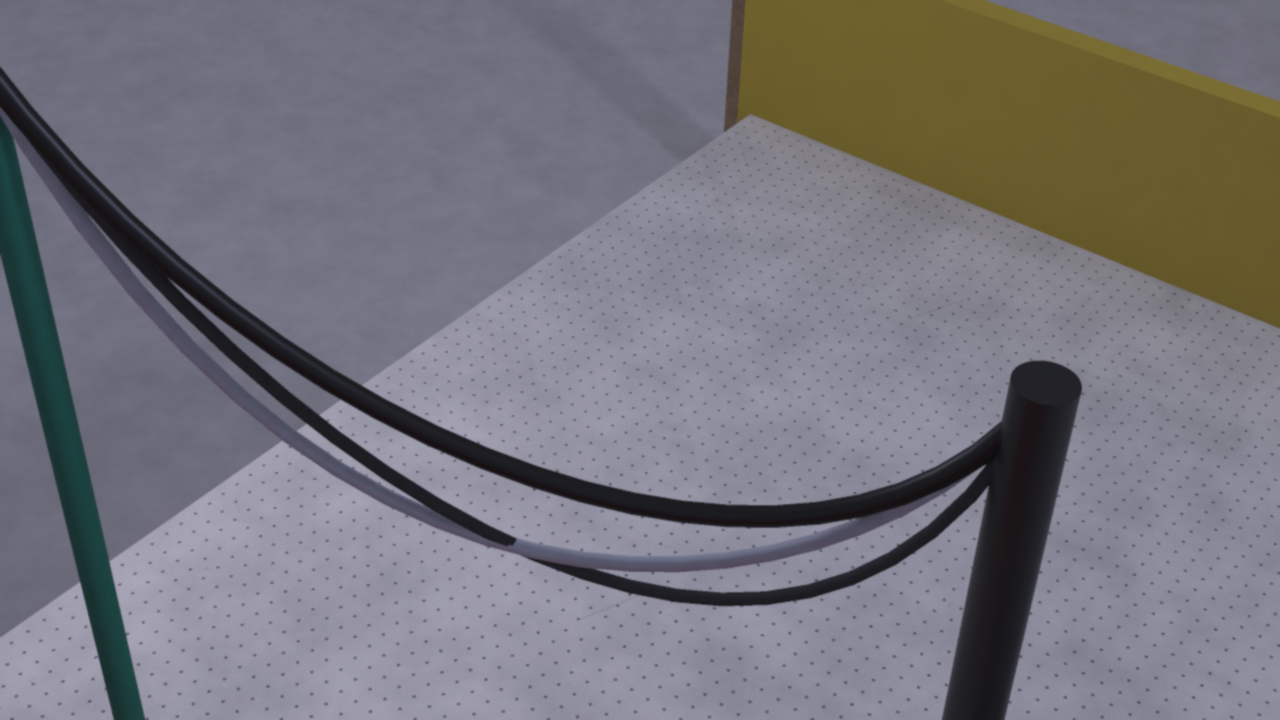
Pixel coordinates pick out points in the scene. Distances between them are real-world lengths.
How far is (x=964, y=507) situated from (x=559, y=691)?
361 millimetres

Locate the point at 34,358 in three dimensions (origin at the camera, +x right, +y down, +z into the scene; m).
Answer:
(-0.226, -0.001, 0.666)

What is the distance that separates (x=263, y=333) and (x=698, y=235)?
0.658m

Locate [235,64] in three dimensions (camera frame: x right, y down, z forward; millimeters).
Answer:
(-629, -459, 2772)

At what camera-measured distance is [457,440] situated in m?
0.664

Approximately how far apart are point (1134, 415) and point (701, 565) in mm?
536

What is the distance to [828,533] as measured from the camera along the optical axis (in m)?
0.662

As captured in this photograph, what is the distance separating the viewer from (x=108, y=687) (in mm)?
783

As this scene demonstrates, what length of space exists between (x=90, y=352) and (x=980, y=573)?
69.02 inches

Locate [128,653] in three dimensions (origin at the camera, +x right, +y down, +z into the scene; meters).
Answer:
(-0.223, 0.128, 0.776)

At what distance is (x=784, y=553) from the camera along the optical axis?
0.670m

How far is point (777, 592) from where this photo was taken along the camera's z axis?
2.252 ft

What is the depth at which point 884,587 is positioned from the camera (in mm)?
1007

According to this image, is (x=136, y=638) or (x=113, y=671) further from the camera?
(x=136, y=638)

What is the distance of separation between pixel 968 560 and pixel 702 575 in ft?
0.506

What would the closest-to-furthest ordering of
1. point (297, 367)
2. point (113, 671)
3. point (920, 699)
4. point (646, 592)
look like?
point (297, 367) < point (646, 592) < point (113, 671) < point (920, 699)

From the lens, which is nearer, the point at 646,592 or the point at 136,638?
the point at 646,592

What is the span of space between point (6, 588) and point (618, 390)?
3.376 feet

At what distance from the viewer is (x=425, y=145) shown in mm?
2602

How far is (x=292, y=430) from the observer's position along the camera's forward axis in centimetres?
67.7

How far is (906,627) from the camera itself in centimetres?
98.3

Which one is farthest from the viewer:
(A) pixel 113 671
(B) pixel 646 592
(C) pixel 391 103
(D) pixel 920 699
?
(C) pixel 391 103

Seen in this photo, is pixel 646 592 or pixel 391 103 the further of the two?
pixel 391 103
